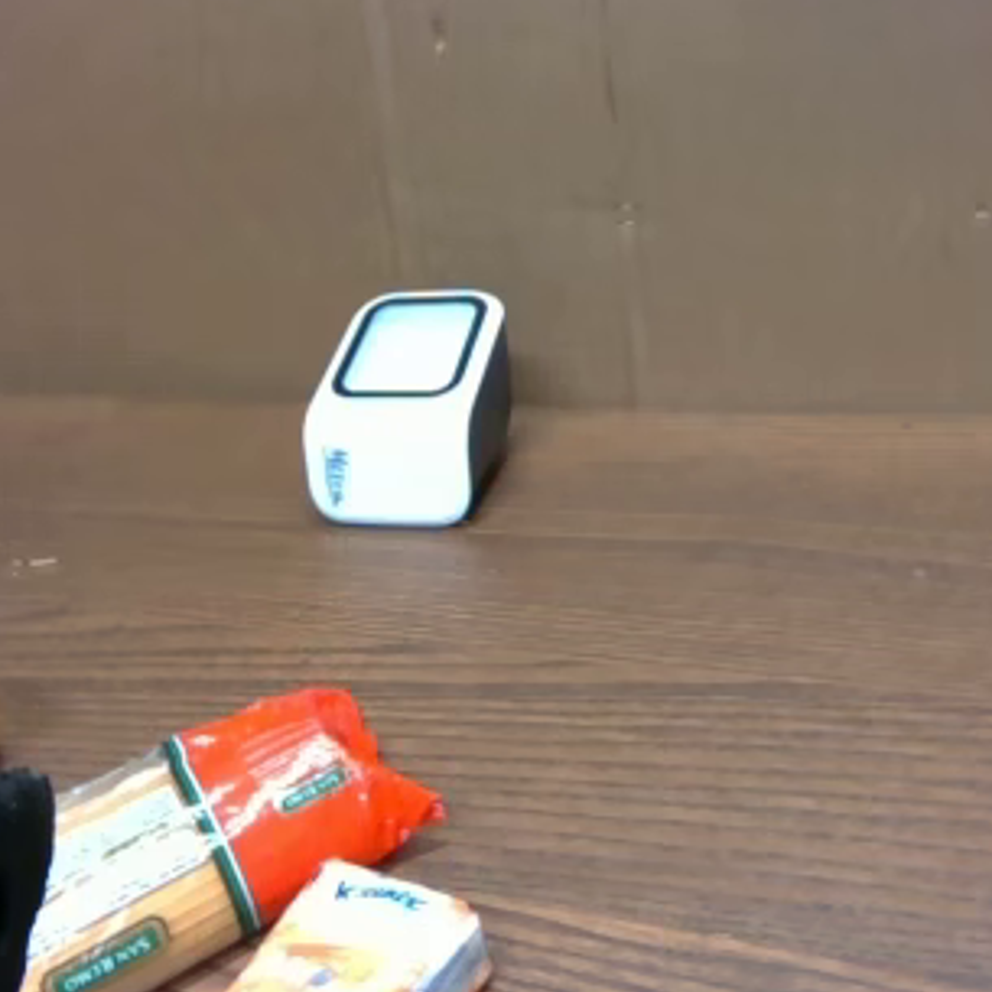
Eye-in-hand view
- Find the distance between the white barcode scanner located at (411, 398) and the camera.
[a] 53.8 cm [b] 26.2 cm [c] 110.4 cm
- [a] 53.8 cm
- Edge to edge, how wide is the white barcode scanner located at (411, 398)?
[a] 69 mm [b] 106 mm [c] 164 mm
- [b] 106 mm
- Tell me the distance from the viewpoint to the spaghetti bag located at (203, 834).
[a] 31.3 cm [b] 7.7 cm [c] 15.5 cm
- [a] 31.3 cm
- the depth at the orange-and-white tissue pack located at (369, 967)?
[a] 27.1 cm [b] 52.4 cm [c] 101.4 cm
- [a] 27.1 cm
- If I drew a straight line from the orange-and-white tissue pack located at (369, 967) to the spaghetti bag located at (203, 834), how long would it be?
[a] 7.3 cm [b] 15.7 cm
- [a] 7.3 cm
